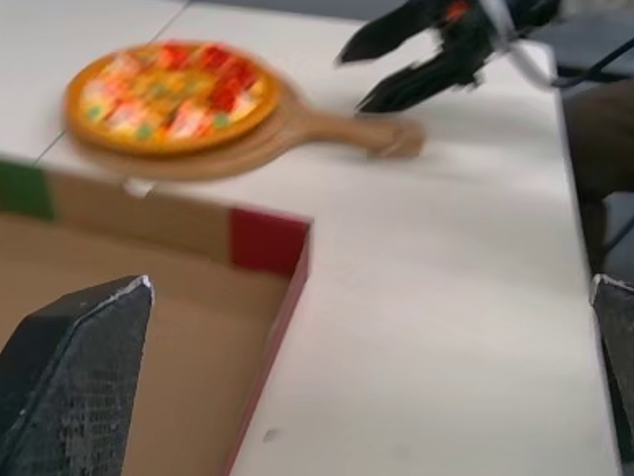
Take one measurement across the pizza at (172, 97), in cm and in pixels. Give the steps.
True span ~ 15.8 cm
Opposite edges: (69, 97), (276, 97)
Span in the image = 276 - 69 = 207 px
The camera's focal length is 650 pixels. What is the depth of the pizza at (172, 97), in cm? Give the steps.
Distance = focal length * true span / span in the image = 650 * 15.8 / 207 = 49.6 cm
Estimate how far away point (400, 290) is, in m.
0.384
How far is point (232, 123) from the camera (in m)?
0.477
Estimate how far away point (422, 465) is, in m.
0.299
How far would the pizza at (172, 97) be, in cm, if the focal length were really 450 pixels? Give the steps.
Distance = focal length * true span / span in the image = 450 * 15.8 / 207 = 34.3 cm
